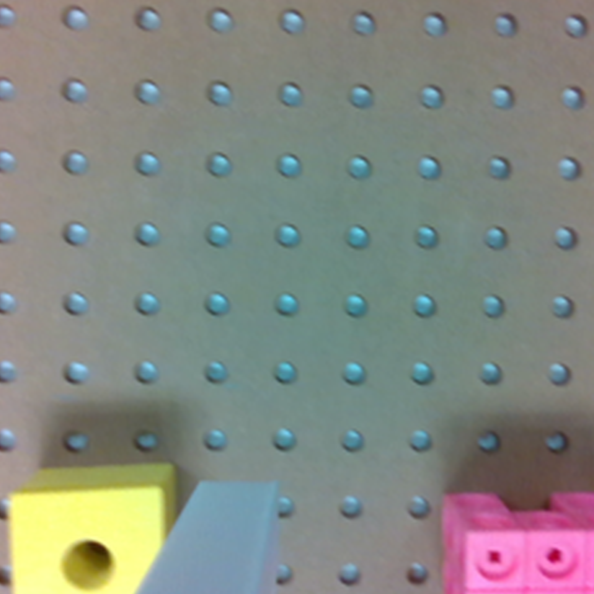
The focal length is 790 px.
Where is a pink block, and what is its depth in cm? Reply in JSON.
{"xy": [556, 541], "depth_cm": 25.9}
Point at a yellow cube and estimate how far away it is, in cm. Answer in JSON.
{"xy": [89, 528], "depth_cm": 26.3}
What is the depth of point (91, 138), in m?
0.284
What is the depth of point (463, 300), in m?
0.292
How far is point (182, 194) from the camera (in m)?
0.286
